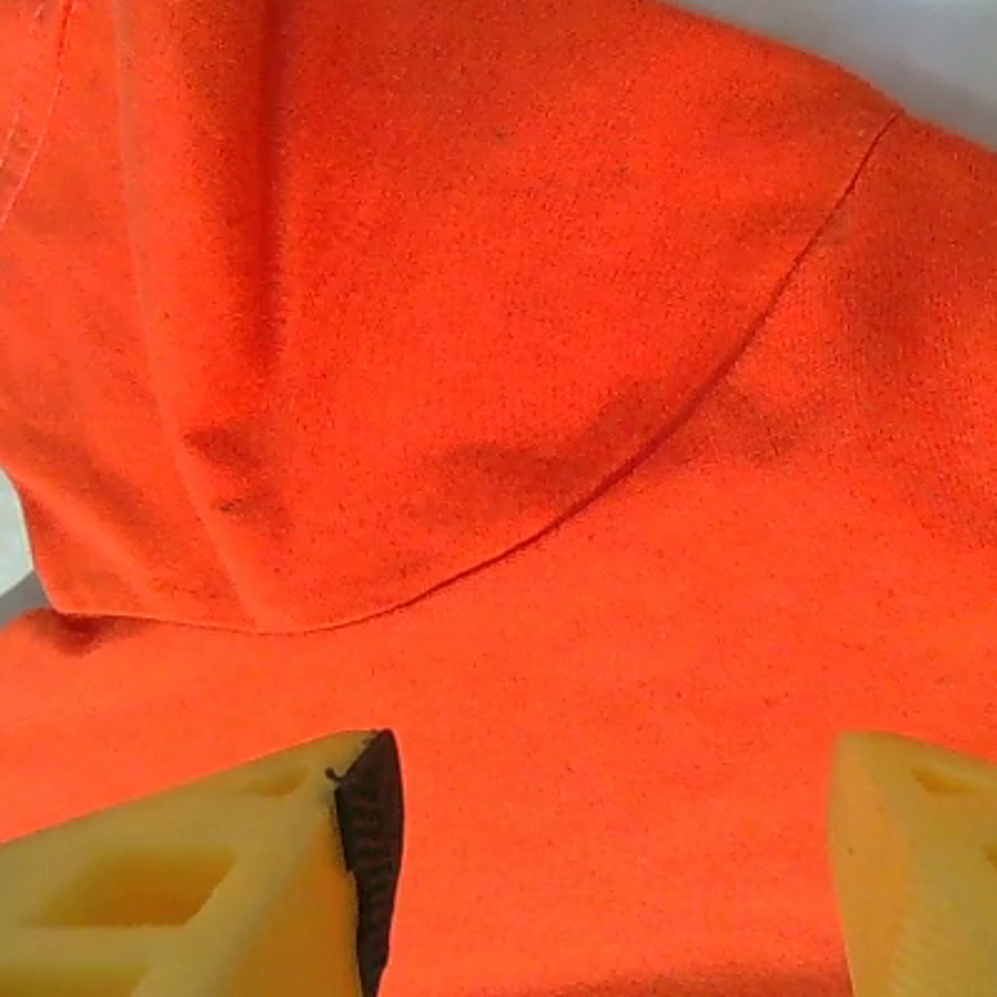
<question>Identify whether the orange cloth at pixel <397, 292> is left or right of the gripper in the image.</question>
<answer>left</answer>
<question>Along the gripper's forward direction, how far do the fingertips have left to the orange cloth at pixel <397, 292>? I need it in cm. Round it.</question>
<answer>9 centimeters</answer>
